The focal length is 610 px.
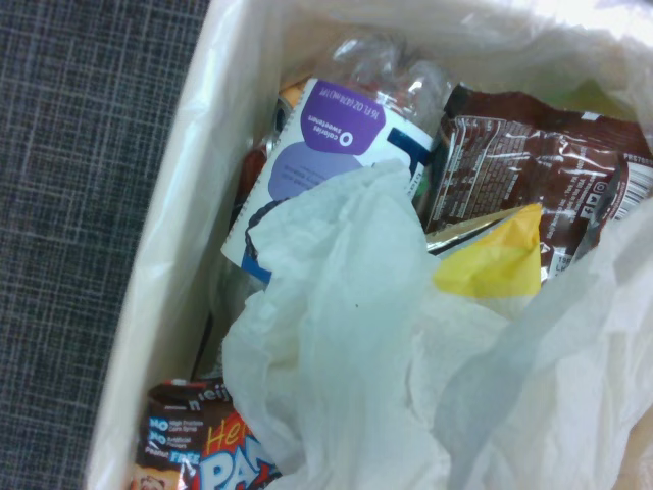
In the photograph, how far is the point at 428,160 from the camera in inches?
9.57

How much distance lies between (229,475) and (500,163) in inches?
6.21

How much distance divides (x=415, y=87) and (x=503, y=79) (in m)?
0.041

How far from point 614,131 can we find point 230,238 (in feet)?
0.528

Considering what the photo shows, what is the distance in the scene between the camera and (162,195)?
207 mm

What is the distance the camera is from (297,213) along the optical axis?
218 mm

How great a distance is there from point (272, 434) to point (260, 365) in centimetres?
2.5

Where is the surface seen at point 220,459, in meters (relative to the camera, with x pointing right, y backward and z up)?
(-0.042, -0.226, -0.078)

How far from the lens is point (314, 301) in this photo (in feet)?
0.670

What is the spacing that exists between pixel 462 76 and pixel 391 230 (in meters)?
0.088

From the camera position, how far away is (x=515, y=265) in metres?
0.229

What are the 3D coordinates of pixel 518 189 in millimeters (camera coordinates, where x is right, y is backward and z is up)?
(73, -244, 24)

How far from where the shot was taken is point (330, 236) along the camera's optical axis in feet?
0.697

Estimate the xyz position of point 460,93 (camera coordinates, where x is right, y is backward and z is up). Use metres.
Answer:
(0.048, -0.237, 0.060)

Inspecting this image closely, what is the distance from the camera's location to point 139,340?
0.209 metres

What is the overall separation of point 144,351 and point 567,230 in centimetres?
17.0

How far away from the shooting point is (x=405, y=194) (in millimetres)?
223

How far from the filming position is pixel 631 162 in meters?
0.248
